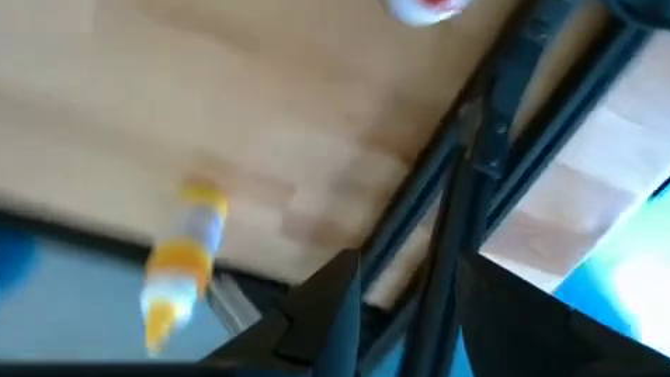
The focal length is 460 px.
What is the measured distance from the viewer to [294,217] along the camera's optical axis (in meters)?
0.341

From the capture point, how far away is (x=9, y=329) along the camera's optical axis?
1.340 ft

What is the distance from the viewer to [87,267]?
37.0 cm

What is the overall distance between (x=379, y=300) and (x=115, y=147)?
227 mm

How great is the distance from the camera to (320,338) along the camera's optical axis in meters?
0.065

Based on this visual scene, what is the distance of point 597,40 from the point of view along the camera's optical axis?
253 mm

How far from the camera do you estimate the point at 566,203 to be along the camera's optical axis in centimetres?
32.8

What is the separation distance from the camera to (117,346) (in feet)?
1.397

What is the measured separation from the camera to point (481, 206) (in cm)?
23.7

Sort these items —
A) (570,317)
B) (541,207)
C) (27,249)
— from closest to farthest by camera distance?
(570,317), (541,207), (27,249)

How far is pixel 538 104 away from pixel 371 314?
0.707 ft

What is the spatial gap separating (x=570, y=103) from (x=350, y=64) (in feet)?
0.441

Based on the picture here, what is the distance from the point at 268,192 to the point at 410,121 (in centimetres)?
11.1

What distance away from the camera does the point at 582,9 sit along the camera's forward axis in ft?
0.808

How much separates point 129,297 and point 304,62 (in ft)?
0.827

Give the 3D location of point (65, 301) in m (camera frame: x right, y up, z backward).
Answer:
(-0.221, -0.093, -0.391)

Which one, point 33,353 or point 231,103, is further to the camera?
point 33,353

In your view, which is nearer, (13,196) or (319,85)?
(319,85)

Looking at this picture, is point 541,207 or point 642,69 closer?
point 642,69

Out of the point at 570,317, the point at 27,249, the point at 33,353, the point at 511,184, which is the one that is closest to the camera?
the point at 570,317

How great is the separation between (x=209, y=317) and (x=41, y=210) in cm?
15.1

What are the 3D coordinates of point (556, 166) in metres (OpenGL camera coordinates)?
(0.156, 0.015, -0.308)

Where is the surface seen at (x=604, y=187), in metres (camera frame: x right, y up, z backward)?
(0.199, 0.001, -0.320)
